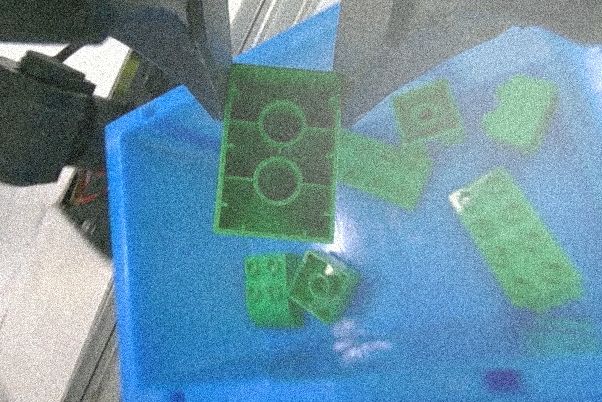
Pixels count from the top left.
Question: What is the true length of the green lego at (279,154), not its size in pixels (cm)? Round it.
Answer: 5

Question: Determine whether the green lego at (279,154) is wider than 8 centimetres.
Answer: nope

